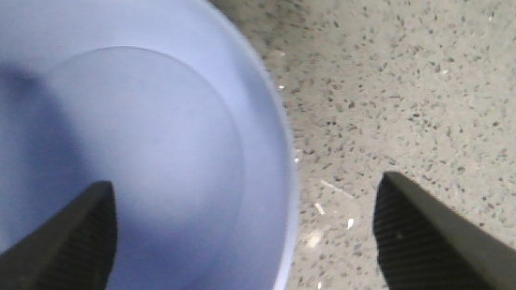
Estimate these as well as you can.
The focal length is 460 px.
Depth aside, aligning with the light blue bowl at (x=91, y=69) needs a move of 7 centimeters to the left and 1 centimeter up.
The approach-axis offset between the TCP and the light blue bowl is 10 centimeters.
